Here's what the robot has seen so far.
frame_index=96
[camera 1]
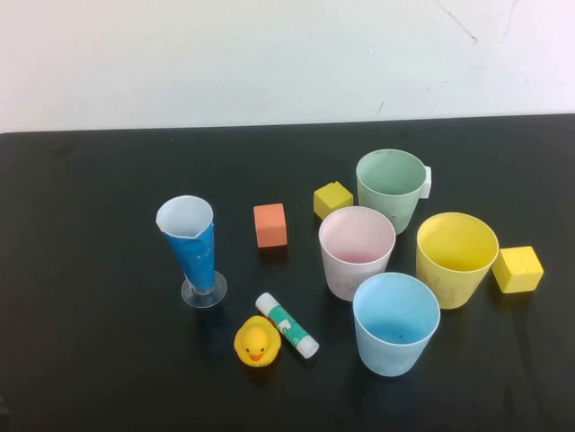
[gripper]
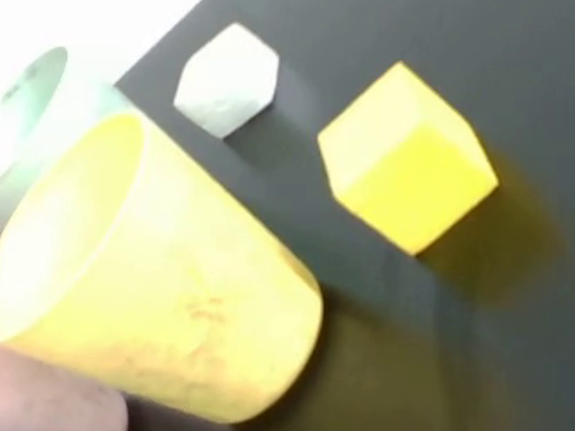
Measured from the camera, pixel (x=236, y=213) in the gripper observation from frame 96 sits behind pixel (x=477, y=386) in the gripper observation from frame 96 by five centimetres.
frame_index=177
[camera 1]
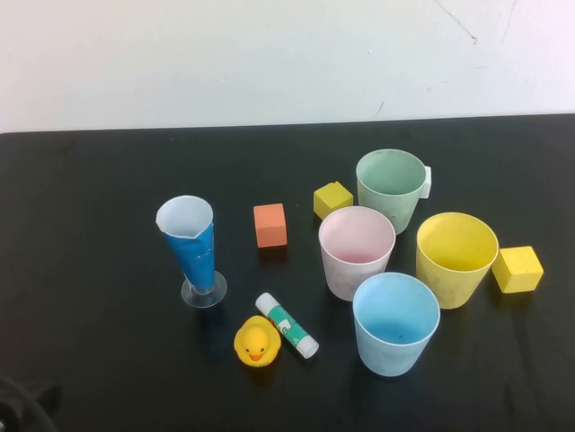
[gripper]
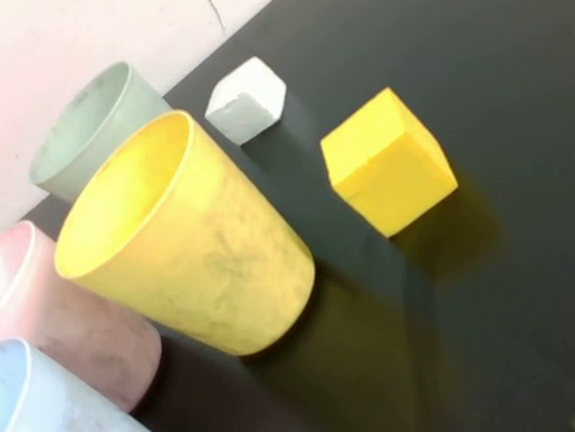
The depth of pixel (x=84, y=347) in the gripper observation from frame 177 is thirty-five centimetres.
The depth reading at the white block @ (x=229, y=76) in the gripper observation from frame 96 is forty-six centimetres.
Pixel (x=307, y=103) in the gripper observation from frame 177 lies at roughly forty-four centimetres from the camera.
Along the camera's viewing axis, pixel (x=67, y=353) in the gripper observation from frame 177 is thirty-five centimetres out.
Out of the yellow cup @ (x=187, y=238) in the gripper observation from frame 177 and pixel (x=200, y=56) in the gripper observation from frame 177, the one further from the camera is pixel (x=200, y=56) in the gripper observation from frame 177.
